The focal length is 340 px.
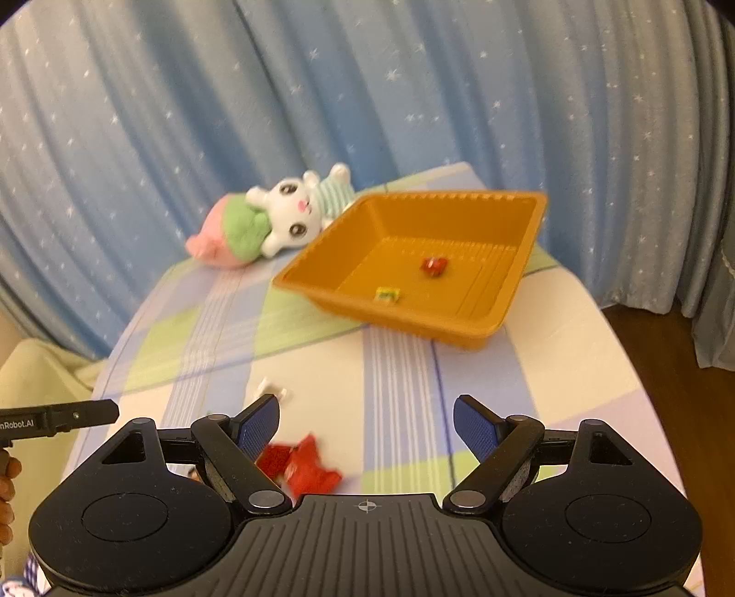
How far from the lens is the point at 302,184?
1.831 ft

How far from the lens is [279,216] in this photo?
551 millimetres

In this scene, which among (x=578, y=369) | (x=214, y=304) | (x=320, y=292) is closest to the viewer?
(x=578, y=369)

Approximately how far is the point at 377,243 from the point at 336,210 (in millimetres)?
124

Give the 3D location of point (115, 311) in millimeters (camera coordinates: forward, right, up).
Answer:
(1029, -930, 26)

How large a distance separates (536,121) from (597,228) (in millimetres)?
319

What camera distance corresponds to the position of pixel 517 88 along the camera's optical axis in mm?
614

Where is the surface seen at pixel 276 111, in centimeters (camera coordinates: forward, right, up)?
(61.5, -18.9, 43.6)

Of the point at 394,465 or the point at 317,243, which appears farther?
the point at 317,243

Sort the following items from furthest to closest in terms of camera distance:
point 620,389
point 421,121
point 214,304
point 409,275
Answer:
point 421,121, point 214,304, point 409,275, point 620,389

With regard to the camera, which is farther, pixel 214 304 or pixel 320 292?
pixel 214 304

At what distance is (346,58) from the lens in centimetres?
58.6

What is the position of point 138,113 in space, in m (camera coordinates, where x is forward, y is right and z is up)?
(0.584, -0.549, 0.493)

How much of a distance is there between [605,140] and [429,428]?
91.8cm

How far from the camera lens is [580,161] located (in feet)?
2.079

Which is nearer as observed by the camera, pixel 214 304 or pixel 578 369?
pixel 578 369

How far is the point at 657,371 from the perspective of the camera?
874 millimetres

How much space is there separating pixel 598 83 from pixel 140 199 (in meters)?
1.222

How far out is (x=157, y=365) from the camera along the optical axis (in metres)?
0.501

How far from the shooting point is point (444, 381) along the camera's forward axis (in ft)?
0.998

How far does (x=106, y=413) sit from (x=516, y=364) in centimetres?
33.8

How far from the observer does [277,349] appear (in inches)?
16.57

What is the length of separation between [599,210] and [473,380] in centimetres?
73.8
